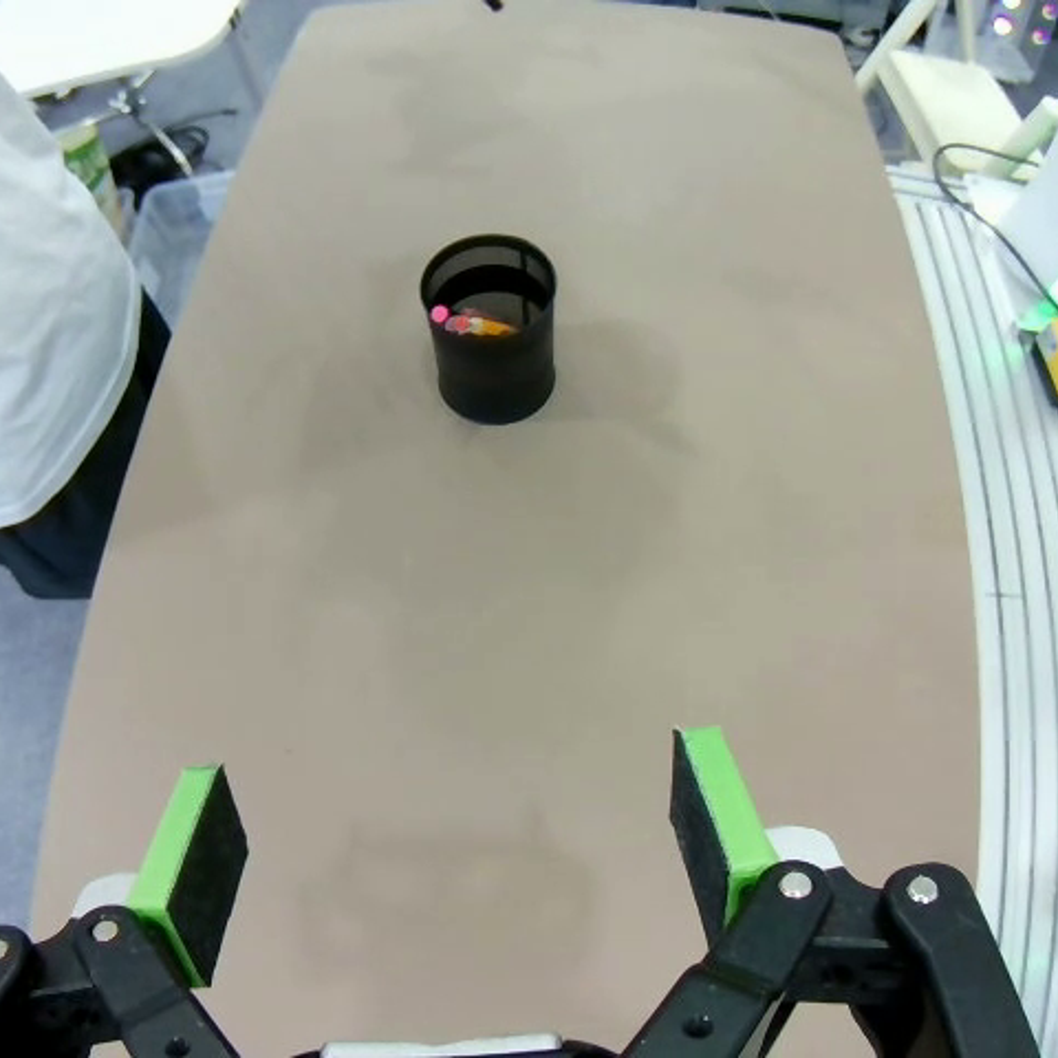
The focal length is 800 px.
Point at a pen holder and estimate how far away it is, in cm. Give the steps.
Pixel: (490, 285)
Edge pixels: (488, 234), (488, 422)
Apparent size = 422 − 234 = 188 px
Real size ≈ 12.4 cm
Distance = focal length × real size / apparent size = 800 × 12.4 / 188 = 52.8 cm
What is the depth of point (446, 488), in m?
0.53
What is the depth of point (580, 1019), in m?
0.40
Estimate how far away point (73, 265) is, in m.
0.61
